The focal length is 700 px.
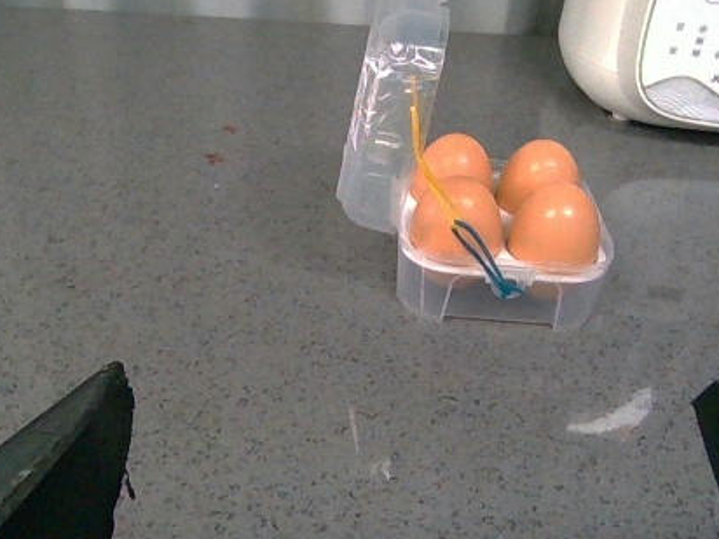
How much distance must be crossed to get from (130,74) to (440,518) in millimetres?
482

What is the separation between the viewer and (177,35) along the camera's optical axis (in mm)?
685

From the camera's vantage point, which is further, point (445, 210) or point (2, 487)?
point (445, 210)

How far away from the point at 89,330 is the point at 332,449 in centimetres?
12.6

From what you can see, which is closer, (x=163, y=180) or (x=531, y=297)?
(x=531, y=297)

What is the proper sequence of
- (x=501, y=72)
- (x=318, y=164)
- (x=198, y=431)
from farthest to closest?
(x=501, y=72), (x=318, y=164), (x=198, y=431)

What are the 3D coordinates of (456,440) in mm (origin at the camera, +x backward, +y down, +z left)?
(-269, 65, -37)

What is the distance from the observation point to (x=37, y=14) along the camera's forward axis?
0.716 meters

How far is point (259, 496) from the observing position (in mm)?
243

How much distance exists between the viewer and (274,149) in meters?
0.472

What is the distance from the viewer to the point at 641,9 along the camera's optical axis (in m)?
0.454

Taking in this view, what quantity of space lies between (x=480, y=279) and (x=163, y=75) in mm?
392

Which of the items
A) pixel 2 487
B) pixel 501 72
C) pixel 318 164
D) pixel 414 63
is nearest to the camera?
pixel 2 487

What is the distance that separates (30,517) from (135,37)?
0.676 m

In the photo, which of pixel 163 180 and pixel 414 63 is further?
pixel 163 180

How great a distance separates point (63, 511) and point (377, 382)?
0.708 ft

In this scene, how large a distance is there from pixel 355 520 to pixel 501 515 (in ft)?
0.166

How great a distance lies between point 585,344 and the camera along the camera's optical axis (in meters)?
0.320

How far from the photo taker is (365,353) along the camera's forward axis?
0.307 metres

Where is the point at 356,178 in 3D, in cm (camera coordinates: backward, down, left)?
(-32.4, -4.2, 0.1)

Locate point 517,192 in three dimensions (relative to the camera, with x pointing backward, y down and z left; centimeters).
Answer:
(-34.7, -3.8, -7.9)

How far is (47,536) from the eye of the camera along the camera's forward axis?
7.8cm

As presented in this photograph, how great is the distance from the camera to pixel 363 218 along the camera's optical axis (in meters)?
0.334
